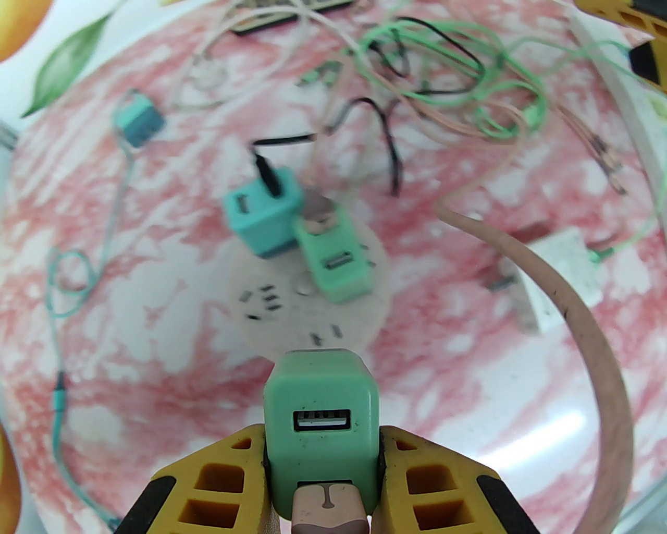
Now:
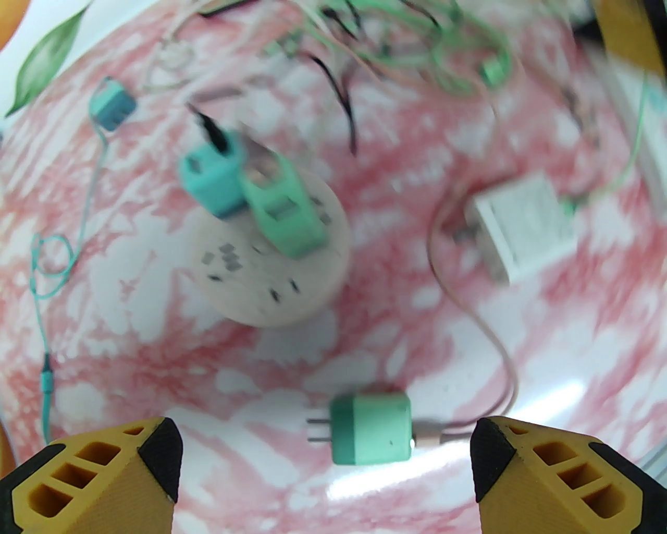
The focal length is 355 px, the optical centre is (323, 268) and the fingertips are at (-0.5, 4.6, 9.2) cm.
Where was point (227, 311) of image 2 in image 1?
[263, 350]
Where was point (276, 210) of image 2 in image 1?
[329, 260]
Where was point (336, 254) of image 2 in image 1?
[379, 302]
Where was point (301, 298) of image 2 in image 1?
[342, 342]
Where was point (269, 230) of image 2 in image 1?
[321, 279]
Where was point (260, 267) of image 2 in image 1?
[302, 310]
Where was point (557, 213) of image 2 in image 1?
[586, 264]
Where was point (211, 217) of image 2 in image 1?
[252, 256]
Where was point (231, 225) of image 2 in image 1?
[272, 264]
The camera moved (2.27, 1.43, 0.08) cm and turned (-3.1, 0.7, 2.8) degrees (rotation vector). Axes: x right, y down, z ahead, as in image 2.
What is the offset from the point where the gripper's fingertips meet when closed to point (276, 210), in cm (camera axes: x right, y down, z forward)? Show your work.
In image 1: (329, 260)
Lens distortion: small
Corrected for the turn = (329, 260) rotated by (3.1, -0.7, -2.8) degrees = (324, 241)
Parallax in x = 324 - 276 = 48 px
Pixels from centre = 324 - 323 = 1 px
Depth = (focal length * move right - pixels from centre * move ahead) / parallax = (355 * 2.27 - 1 * 0.08) / 48 = (805.85 - 0.08) / 48 = 805.77 / 48 = 16.8 cm
Right of the camera = (x - centre x) * depth / focal length = (276 - 323) * 16.8 / 355 = -2.2 cm
Down from the camera = (y - centre y) * depth / focal length = (210 - 268) * 16.8 / 355 = -2.7 cm
Offset = (right, down, depth) - fingertips = (-2.2, -2.7, 16.8) - (-0.5, 4.6, 9.2) = (-1.7, -7.3, 7.6) cm
Between the fingers? no
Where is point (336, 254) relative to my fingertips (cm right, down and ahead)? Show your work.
In image 1: (379, 302)
Lens distortion: small
Corrected for the turn = (379, 302) rotated by (3.1, -0.7, -2.8) degrees = (375, 280)
Parallax in x = 375 - 336 = 39 px
Pixels from centre = 375 - 323 = 52 px
Depth = (focal length * move right - pixels from centre * move ahead) / parallax = (355 * 2.27 - 52 * 0.08) / 39 = (805.85 - 4.16) / 39 = 801.69 / 39 = 20.6 cm
Right of the camera = (x - centre x) * depth / focal length = (336 - 323) * 20.6 / 355 = 0.8 cm
Down from the camera = (y - centre y) * depth / focal length = (254 - 268) * 20.6 / 355 = -0.8 cm
Offset = (right, down, depth) - fingertips = (0.8, -0.8, 20.6) - (-0.5, 4.6, 9.2) = (1.3, -5.4, 11.4) cm
Between the fingers? no
